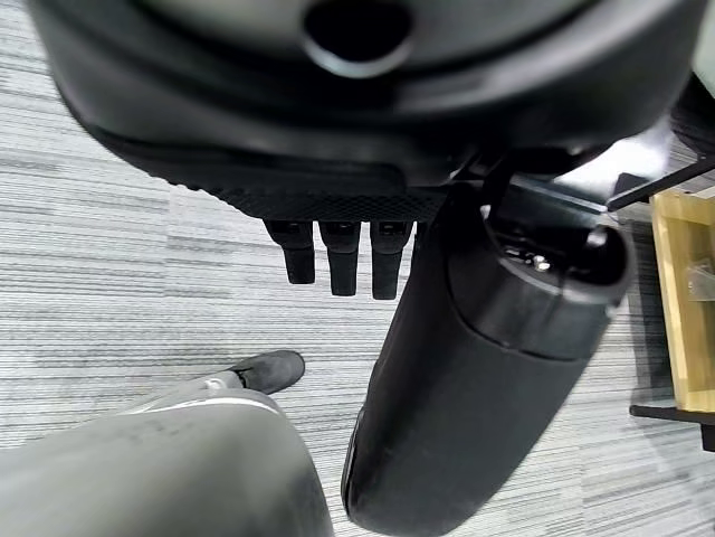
Operator: Compute the depth of the surface at <388, 387> in camera coordinates. Give it in cm. Roughly is fine. Spell it out.
Robot: seven centimetres
Operator: I want to know how far the surface at <6, 433> is from the surface at <388, 387>. Give it in cm. Roughly is fine. Spell it out.
Robot: sixty-seven centimetres
Operator: Of the surface at <184, 422> and the surface at <504, 312>, which is a longer way from the camera?
Robot: the surface at <184, 422>
Operator: the depth at the surface at <6, 433> in cm? Roughly is fine. Spell it out.
Robot: forty-six centimetres
Operator: Camera-to-surface at <46, 111> range in cm? Roughly is fine. Spell it out.
Robot: fifty-three centimetres
Operator: Measure the surface at <46, 111> to the surface at <184, 422>, straight line. Give it in cm. Roughly is fine. Spell it out.
Robot: sixty-seven centimetres
